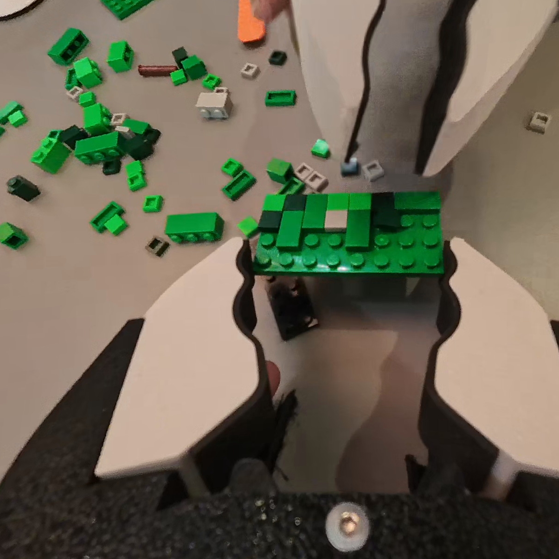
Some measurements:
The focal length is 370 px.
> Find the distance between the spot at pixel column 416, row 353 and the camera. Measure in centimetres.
13.9 centimetres.
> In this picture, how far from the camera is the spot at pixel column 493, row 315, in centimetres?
8.3 centimetres.
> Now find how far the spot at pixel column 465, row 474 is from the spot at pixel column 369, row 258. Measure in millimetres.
71 millimetres.
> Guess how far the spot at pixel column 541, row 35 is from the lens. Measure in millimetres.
89 millimetres.
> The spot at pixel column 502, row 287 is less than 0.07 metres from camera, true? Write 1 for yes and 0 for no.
0
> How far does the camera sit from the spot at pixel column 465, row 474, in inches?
2.6 inches.
